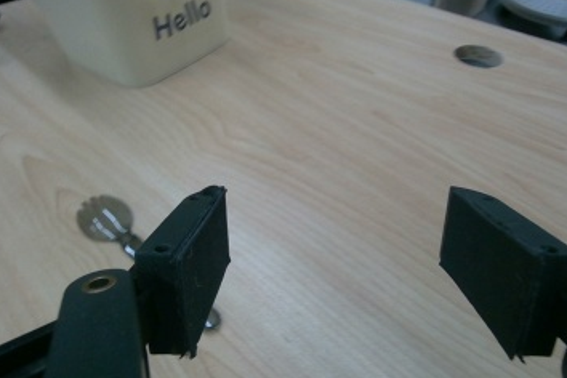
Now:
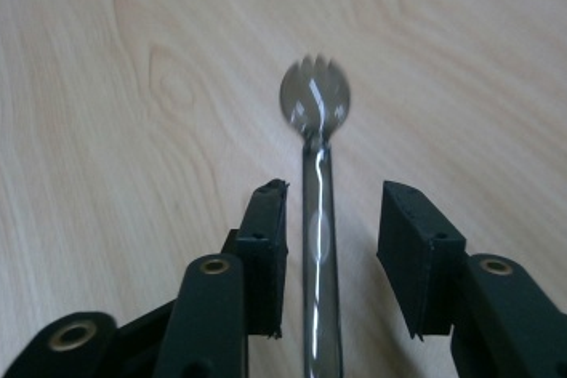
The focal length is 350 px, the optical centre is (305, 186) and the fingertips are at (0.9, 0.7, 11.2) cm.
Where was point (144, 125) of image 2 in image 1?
[57, 243]
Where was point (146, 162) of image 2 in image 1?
[62, 267]
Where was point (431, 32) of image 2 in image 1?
[244, 144]
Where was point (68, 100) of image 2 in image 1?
out of view
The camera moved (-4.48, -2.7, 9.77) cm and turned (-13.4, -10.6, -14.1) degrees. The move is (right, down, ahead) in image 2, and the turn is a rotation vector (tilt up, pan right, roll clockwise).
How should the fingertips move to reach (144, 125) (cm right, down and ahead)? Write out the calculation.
Same point in image 1: (57, 243)
Lens distortion: small
With the camera's turn undone = (57, 243) rotated by (13.4, 10.6, 14.1) degrees = (146, 111)
Parallax in y = 111 - 125 = -14 px
Pixels from centre = 111 - 186 = -75 px
Depth = (focal length · move down - pixels from centre · move ahead) / parallax = (350 · (-2.7) - (-75) · 9.77) / (-14) = (-945 - (-732.75)) / (-14) = -212.25 / (-14) = 15.2 cm
Right of the camera = (x - centre x) · depth / focal length = (144 - 305) · 15.2 / 350 = -7.0 cm
Down from the camera = (y - centre y) · depth / focal length = (125 - 186) · 15.2 / 350 = -2.6 cm
From the fingertips = (right, down, depth) - fingertips = (-7.0, -2.6, 15.2) - (0.9, 0.7, 11.2) = (-7.9, -3.3, 4.0) cm
Between the fingers? no
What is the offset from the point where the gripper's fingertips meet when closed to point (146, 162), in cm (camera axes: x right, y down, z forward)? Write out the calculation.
Same point in image 1: (62, 267)
Lens distortion: small
With the camera's turn undone = (62, 267) rotated by (13.4, 10.6, 14.1) degrees = (148, 133)
Parallax in y = 133 - 162 = -29 px
Pixels from centre = 133 - 186 = -53 px
Depth = (focal length · move down - pixels from centre · move ahead) / parallax = (350 · (-2.7) - (-53) · 9.77) / (-29) = (-945 - (-517.81)) / (-29) = -427.19 / (-29) = 14.7 cm
Right of the camera = (x - centre x) · depth / focal length = (146 - 305) · 14.7 / 350 = -6.7 cm
Down from the camera = (y - centre y) · depth / focal length = (162 - 186) · 14.7 / 350 = -1.0 cm
From the fingertips = (right, down, depth) - fingertips = (-6.7, -1.0, 14.7) - (0.9, 0.7, 11.2) = (-7.6, -1.7, 3.5) cm
Between the fingers? no
